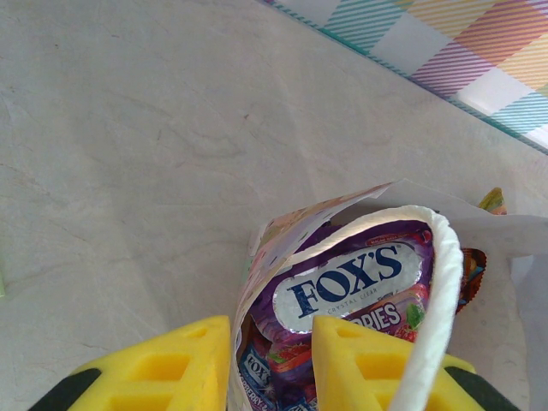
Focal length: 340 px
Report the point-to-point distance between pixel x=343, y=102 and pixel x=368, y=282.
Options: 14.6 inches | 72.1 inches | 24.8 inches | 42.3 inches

14.6 inches

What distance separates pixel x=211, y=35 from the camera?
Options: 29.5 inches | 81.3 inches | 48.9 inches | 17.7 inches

17.7 inches

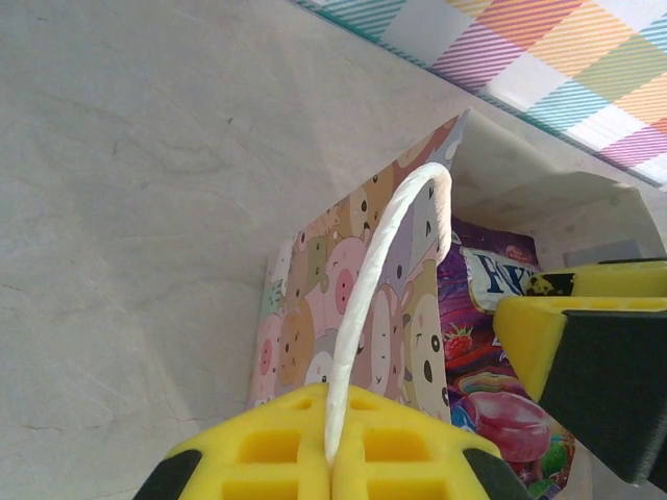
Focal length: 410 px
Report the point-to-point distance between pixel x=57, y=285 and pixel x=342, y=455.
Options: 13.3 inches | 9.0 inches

13.3 inches

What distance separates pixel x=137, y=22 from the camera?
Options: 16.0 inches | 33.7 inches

16.0 inches

